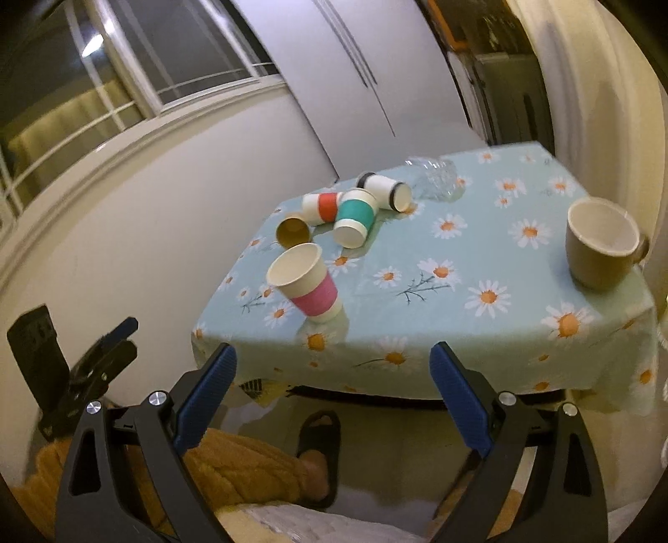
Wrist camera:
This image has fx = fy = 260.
**Not the pixel distance, the real one: how far is the point at 301,178 from the point at 126,380? [centimeters] Answer in JSON.**
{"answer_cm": 137.4}

**Estimate the camera's range to the point at 346,100. [centimeters] Answer in JSON.**
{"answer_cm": 136.2}

**Tell me the distance from the viewpoint to the point at 273,115. [centimeters] Answer in JSON.**
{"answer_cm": 127.8}

**What's the range from the camera to the point at 222,325? [centimeters] Answer in JSON.**
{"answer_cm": 45.8}

**What's the depth to the point at 452,326? [centimeters] Answer in JSON.**
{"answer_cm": 25.0}

**Give the depth of the point at 301,178 relative to the camera. [centimeters] Answer in JSON.**
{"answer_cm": 147.2}

